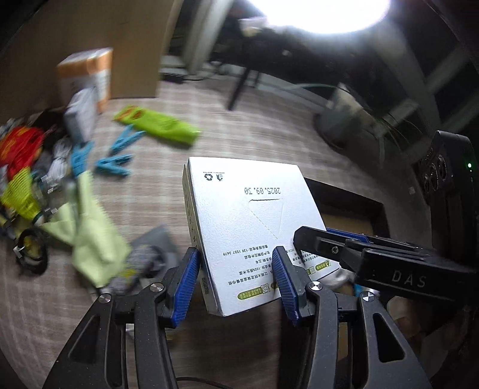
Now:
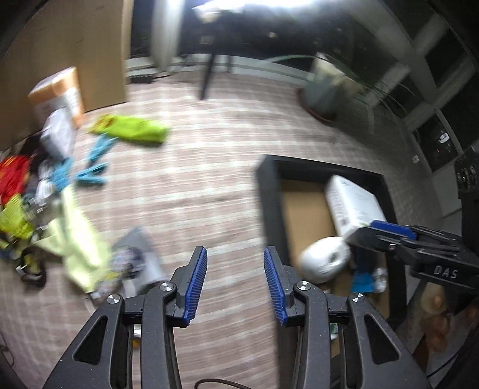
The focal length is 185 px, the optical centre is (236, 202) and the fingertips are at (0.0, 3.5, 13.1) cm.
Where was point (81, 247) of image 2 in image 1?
[96, 238]
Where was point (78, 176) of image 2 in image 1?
[100, 163]
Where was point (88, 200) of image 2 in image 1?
[107, 190]
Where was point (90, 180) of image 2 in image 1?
[112, 170]
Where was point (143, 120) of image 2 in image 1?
[173, 119]
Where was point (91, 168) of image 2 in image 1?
[114, 157]
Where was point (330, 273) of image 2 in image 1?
[335, 285]
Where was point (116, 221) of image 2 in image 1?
[137, 217]
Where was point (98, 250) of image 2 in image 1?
[114, 243]
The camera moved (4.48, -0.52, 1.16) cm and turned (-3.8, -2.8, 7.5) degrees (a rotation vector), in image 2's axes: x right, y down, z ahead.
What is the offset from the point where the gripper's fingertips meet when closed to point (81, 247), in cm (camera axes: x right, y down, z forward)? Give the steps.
In image 1: (96, 238)
Lens distortion: too large to triangulate
Depth by eye ≈ 17.5 cm
Right of the camera ≈ -20.5 cm
Down from the camera ≈ 6.0 cm
Offset = (right, down, depth) - fingertips = (-20.5, 6.0, 17.5) - (0.0, 3.5, 13.1) = (-20.5, 2.5, 4.4) cm
Between the fingers? no
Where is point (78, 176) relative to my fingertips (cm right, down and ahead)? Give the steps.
In image 1: (100, 163)
Lens distortion: too large to triangulate
Depth by eye ≈ 19.1 cm
Right of the camera ≈ -22.6 cm
Down from the camera ≈ -3.7 cm
Offset = (right, down, depth) - fingertips = (-22.6, -3.7, 19.1) - (0.0, 3.5, 13.1) = (-22.6, -7.2, 6.0) cm
Between the fingers? no
